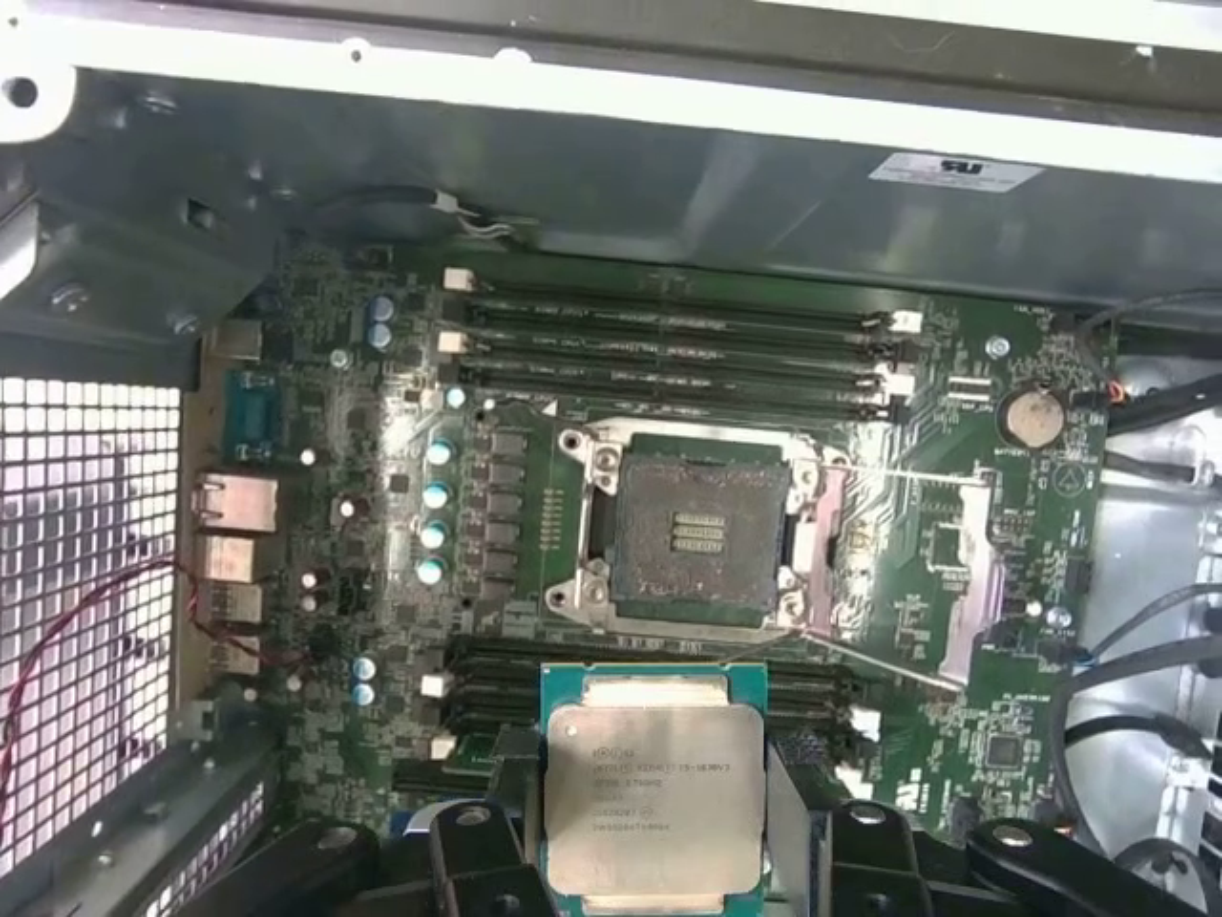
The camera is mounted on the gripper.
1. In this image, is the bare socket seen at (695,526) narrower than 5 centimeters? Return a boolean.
False
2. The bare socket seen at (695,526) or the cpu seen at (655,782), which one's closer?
cpu
